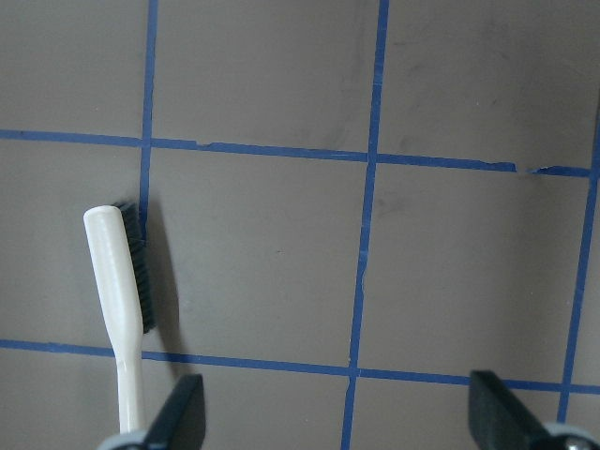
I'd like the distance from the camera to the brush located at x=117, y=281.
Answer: Roughly 16.8 inches.
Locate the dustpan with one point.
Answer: No dustpan in view, so I can't say.
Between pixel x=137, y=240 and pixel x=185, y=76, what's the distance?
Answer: Roughly 7.3 inches.
